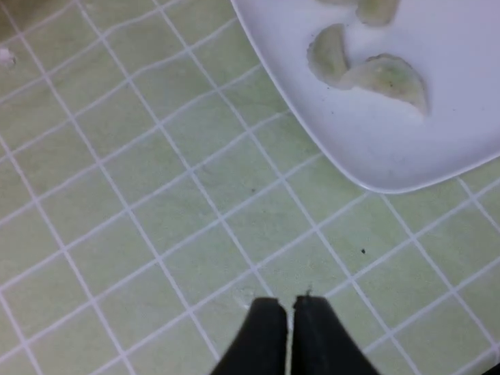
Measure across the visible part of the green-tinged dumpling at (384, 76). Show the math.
True size ~ 4.8 cm
Edge pixels: (355, 66), (425, 91)
Size in the image = sqrt((425 - 355)**2 + (91 - 66)**2) = 74 px
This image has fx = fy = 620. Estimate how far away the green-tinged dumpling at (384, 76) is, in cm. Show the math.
Distance from the camera = focal length * true size / size in the image = 620 * 4.8 / 74 = 40.2 cm
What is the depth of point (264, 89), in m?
0.42
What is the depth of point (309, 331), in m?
0.10
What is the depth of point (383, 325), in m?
0.38
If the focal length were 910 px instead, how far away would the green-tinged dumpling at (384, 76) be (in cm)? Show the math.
Distance from the camera = focal length * true size / size in the image = 910 * 4.8 / 74 = 59.0 cm
